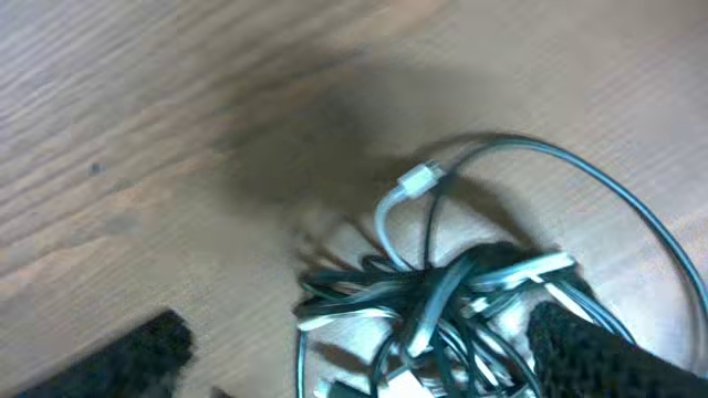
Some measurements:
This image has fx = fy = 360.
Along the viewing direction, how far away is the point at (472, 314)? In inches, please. roughly 6.8 inches
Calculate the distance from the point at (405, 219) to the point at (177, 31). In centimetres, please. roughly 16.6 centimetres
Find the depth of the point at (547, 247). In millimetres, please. roughly 188 millimetres
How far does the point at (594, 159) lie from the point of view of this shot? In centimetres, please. roughly 18.6 centimetres
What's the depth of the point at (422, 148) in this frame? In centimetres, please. roughly 19.2 centimetres
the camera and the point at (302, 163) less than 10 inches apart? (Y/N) Y
